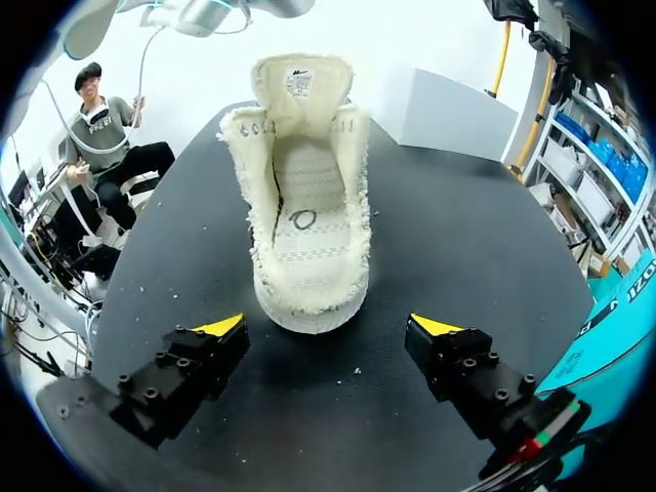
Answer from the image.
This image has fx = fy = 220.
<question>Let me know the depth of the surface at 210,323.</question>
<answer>roughly 12.6 cm</answer>
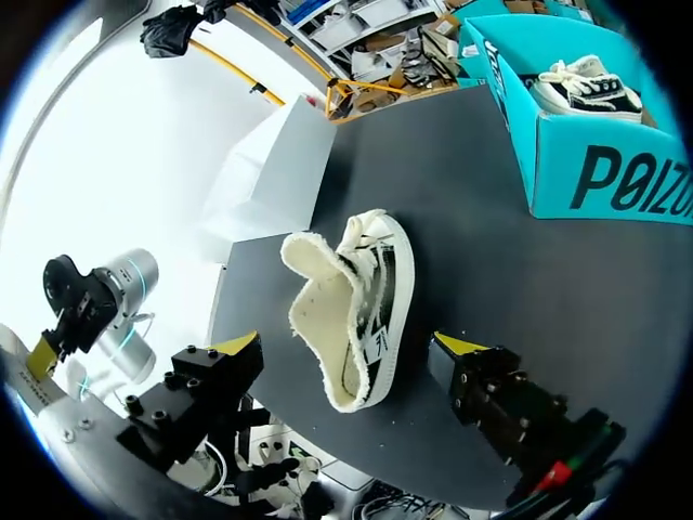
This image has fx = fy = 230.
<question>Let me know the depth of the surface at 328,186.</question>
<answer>roughly 45.9 cm</answer>
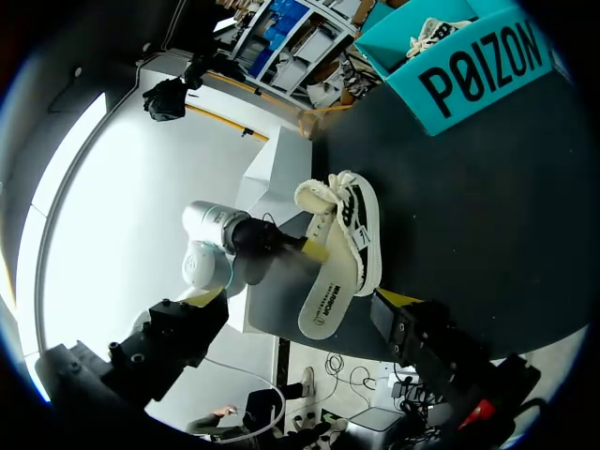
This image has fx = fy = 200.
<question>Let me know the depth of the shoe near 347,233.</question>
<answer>roughly 30.0 cm</answer>
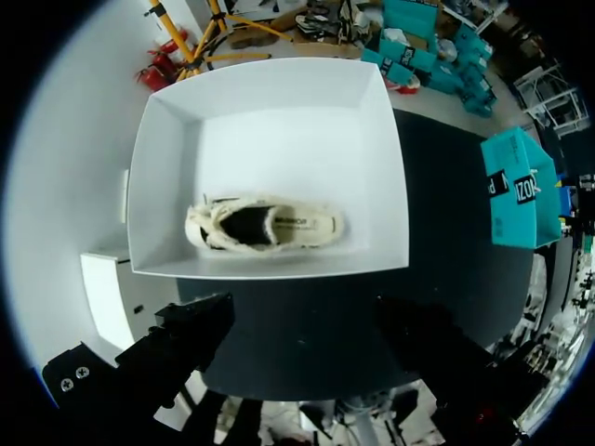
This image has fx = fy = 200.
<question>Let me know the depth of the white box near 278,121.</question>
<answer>roughly 33.7 cm</answer>
